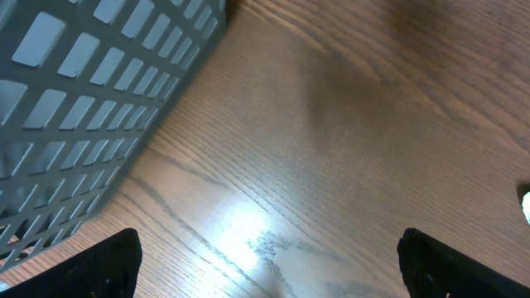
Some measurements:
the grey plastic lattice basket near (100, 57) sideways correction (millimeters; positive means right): -99
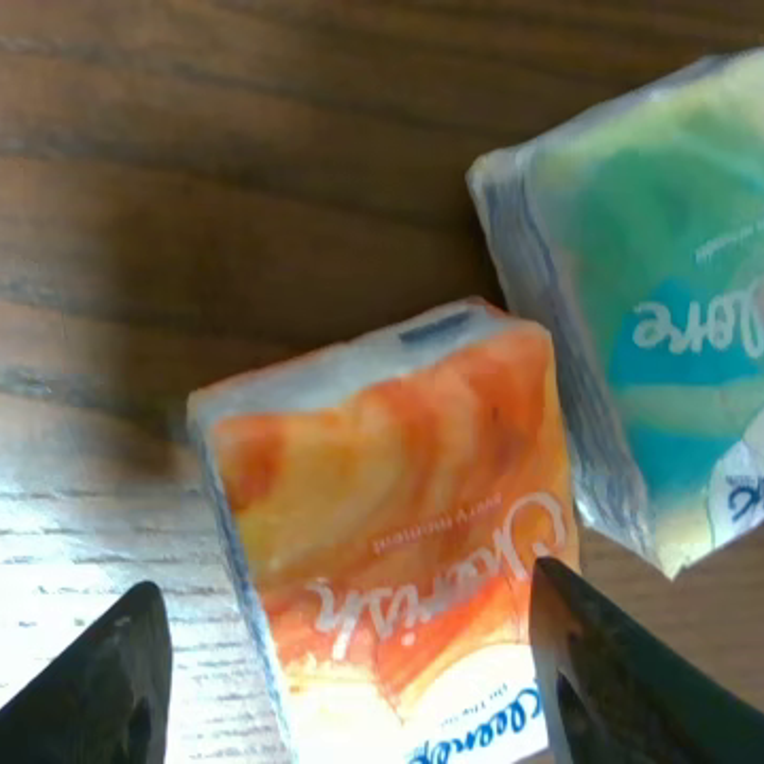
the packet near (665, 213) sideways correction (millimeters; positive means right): 49
